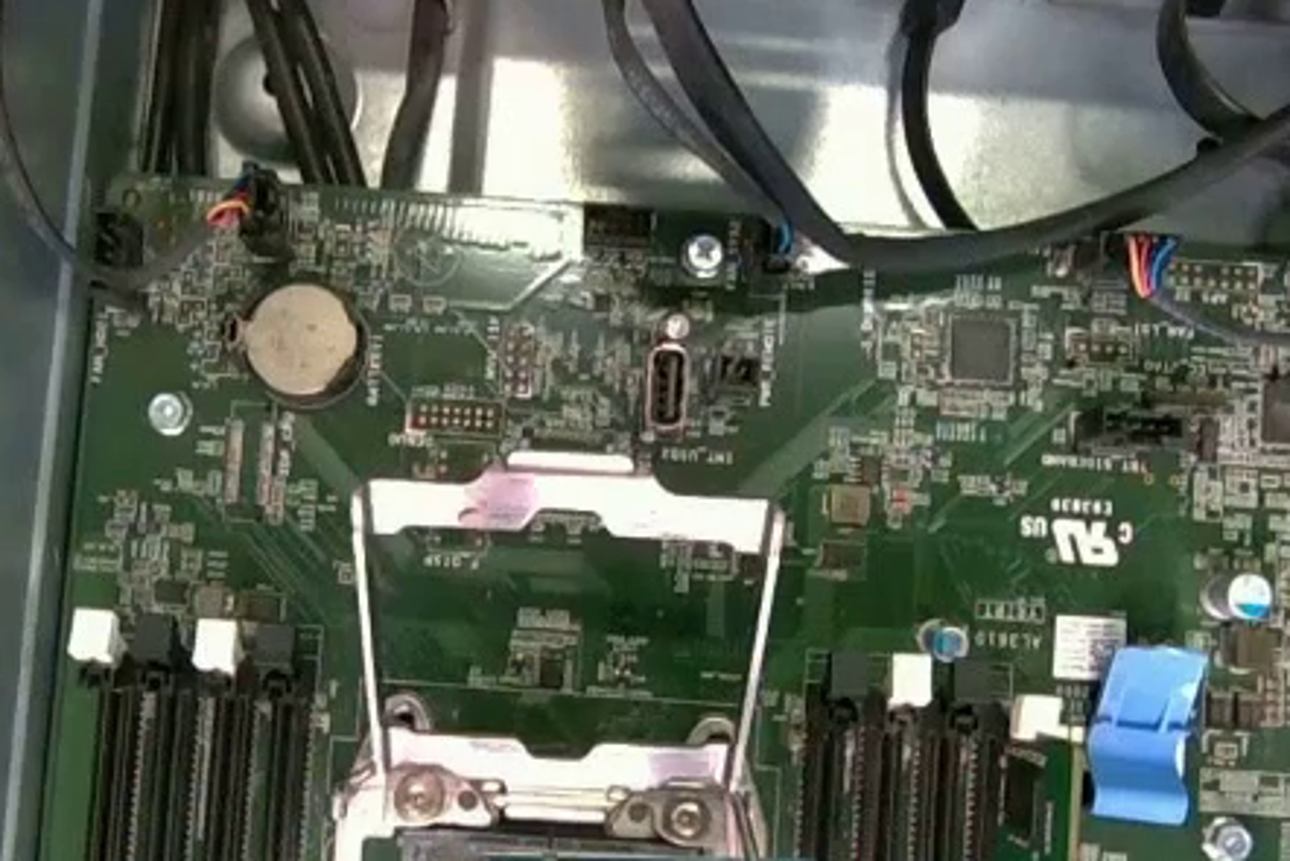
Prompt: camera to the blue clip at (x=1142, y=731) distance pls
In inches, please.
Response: About 8.0 in.

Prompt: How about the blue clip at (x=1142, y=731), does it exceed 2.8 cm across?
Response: No.

